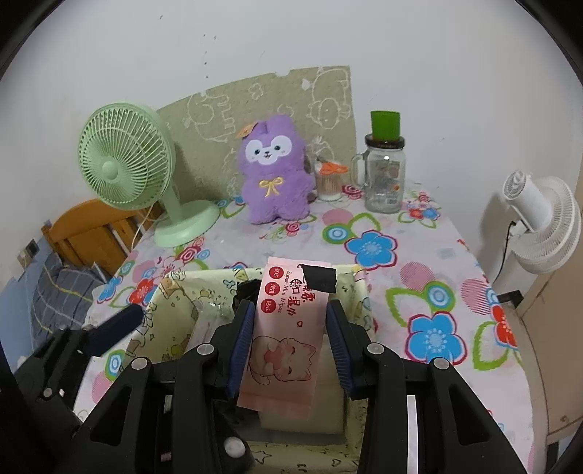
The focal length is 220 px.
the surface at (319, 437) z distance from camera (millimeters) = 145
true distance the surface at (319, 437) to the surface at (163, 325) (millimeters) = 181
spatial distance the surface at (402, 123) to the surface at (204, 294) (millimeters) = 502
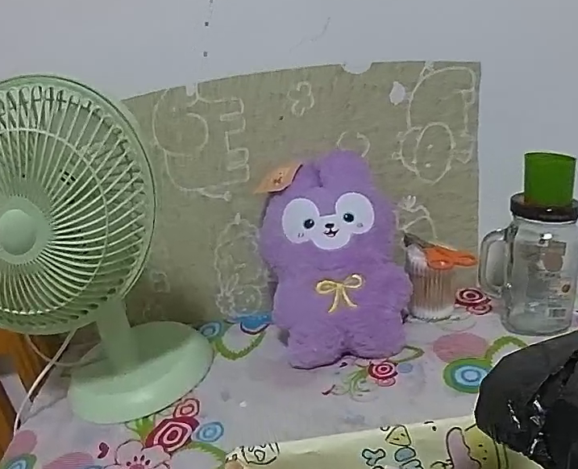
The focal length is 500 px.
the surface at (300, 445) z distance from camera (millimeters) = 230
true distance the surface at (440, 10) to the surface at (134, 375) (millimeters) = 500
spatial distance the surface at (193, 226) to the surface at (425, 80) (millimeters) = 307
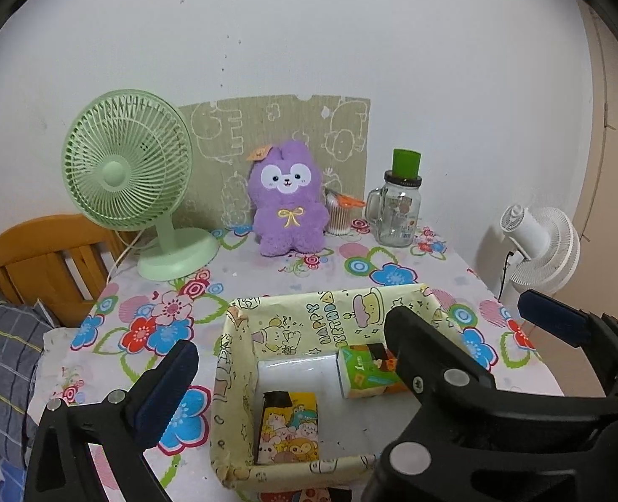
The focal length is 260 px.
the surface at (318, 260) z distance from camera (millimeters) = 454
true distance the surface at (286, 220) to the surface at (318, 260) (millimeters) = 88
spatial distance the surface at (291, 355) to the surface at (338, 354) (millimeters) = 50
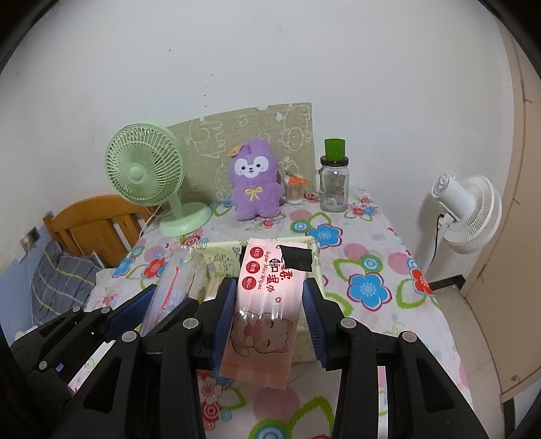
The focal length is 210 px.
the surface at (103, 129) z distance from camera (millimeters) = 506
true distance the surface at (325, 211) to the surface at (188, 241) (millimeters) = 366
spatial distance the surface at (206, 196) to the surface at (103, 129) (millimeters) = 491
